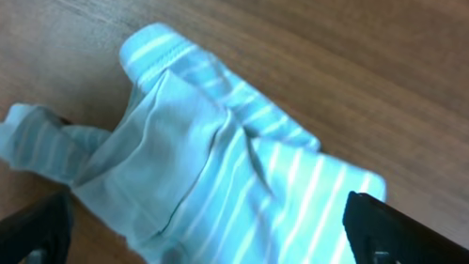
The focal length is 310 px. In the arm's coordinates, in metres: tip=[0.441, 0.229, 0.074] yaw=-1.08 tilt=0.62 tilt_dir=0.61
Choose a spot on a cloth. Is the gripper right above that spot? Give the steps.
Cloth: pixel (209, 179)
Going straight down, the gripper lands at: (222, 190)
Gap right in the picture ≈ -0.005 m
Gap up in the picture ≈ 0.005 m
Picture right, in the arm's axes = (cos(yaw), sin(yaw)) = (cos(-1.08), sin(-1.08)) = (0.471, -0.882)
Picture up, in the arm's axes = (-sin(yaw), cos(yaw)) = (0.882, 0.471)
Move = gap right × picture right + gap up × picture up = -0.005 × (0.471, -0.882) + 0.005 × (0.882, 0.471) = (0.002, 0.007) m
Goal = tip + move = (0.441, 0.229) + (0.002, 0.007) = (0.443, 0.236) m
Distance to move = √(0.002² + 0.007²) = 0.007 m
Lined up (within 0.02 m)? 0.007 < 0.02, so yes
